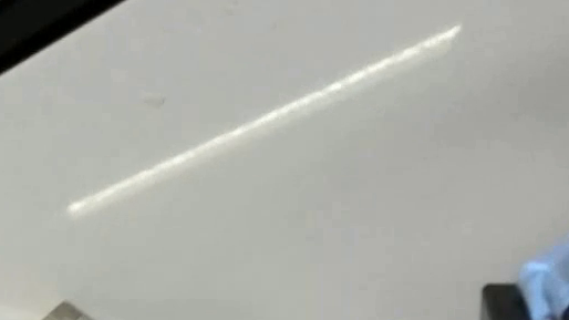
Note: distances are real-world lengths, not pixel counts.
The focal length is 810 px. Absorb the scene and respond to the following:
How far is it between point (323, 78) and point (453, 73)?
34 mm

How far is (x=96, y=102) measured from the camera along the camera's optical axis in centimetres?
24.1

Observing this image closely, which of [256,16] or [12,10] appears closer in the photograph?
[256,16]

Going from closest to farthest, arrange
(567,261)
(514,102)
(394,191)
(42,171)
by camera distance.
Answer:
(567,261), (514,102), (394,191), (42,171)

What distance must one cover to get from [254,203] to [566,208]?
88 mm

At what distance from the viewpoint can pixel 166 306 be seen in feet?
0.87

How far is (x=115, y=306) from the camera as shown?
0.891 feet

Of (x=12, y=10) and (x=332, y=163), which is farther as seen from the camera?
(x=12, y=10)

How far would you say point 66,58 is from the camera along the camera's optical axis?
0.783 ft

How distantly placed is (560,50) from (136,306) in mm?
156

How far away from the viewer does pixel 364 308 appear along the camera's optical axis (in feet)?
0.79

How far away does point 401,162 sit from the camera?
0.22 meters

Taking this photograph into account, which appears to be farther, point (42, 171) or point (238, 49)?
point (42, 171)

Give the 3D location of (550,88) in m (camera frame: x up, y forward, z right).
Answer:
(0.018, 0.197, 0.065)

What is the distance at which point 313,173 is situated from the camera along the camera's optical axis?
228 millimetres

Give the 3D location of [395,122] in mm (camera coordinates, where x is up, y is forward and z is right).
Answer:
(10, 214, 29)

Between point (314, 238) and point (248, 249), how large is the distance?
0.02 meters

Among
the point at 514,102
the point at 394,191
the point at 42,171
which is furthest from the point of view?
the point at 42,171

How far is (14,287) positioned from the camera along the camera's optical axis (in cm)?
28.2

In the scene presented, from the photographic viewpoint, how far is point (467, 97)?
20.5 centimetres

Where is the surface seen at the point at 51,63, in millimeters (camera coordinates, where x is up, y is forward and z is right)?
(26, 241, -64)

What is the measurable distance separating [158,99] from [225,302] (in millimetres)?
67

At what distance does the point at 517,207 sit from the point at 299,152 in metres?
0.06
